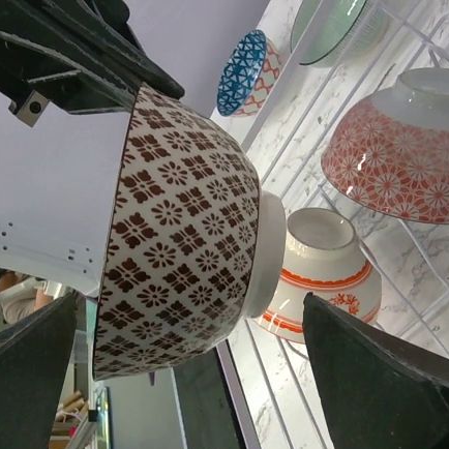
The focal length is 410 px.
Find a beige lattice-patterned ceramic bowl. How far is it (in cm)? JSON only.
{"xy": [189, 269], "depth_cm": 12.0}
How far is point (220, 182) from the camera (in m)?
0.129
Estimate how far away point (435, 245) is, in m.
0.311
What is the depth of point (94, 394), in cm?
102.4
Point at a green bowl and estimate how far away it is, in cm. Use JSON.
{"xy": [366, 40], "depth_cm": 40.7}
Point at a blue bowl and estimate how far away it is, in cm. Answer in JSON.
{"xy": [242, 71], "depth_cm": 59.3}
